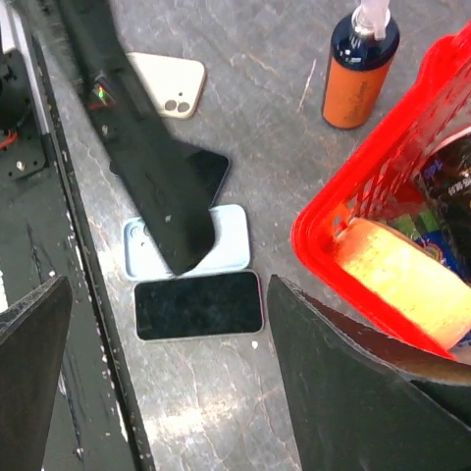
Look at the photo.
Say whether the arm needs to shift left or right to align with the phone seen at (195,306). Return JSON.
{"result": "right"}
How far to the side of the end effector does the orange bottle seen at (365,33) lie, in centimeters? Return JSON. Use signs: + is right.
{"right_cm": 15.6}
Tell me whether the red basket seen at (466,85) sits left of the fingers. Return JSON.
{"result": false}
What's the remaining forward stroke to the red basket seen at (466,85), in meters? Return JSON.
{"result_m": 0.162}
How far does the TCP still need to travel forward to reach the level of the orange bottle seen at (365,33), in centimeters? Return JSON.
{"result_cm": 25.5}
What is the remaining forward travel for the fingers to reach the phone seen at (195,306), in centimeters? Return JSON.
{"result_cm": 16.3}
